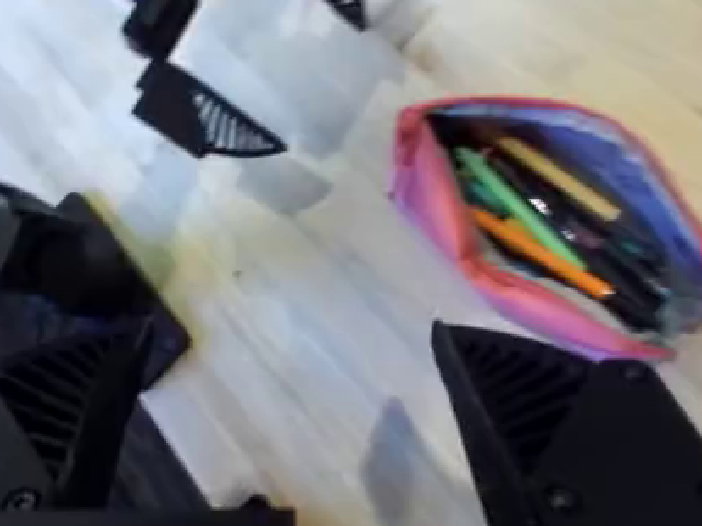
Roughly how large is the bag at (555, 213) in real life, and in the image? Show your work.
Physical span ≈ 19.1 cm
Endpoints: (443, 101), (677, 335)
Apparent span = √((677 − 443)² + (335 − 101)²) = 331 px
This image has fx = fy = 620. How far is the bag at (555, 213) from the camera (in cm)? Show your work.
Depth = focal length × physical span ÷ apparent span = 620 × 19.1 ÷ 331 = 35.8 cm
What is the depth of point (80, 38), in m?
0.638
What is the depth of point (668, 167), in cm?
40.7
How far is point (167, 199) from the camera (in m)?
0.560
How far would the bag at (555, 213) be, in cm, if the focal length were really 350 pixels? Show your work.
Depth = focal length × physical span ÷ apparent span = 350 × 19.1 ÷ 331 = 20.2 cm
